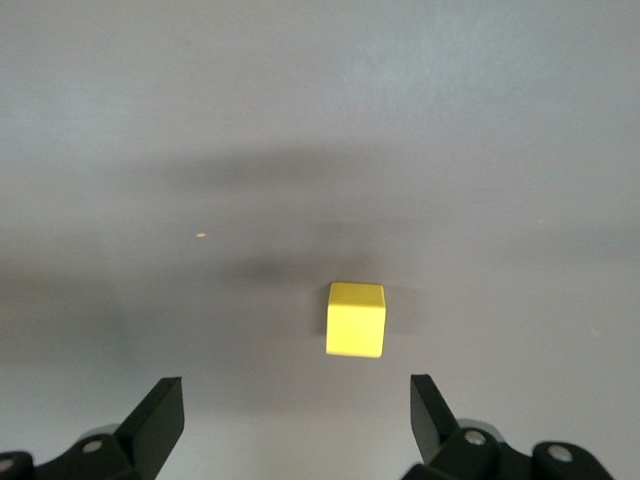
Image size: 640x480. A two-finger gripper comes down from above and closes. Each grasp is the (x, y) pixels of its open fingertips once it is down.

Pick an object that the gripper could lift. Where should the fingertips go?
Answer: [[318, 313], [392, 318]]

